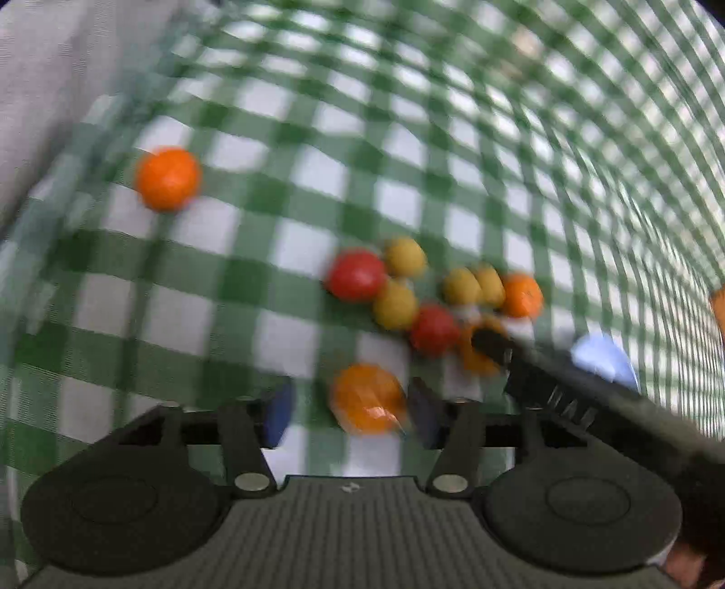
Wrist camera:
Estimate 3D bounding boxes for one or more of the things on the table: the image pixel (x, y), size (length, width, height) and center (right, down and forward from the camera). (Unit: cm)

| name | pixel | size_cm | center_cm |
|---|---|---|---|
| red fruit | [356, 275] | [2.9, 2.8, 2.0] | [-0.5, -0.9, 19.4] |
| yellow fruit | [396, 308] | [2.5, 2.5, 1.7] | [1.9, 0.8, 20.1] |
| red fruit | [435, 330] | [2.9, 2.8, 1.8] | [4.3, 2.4, 20.6] |

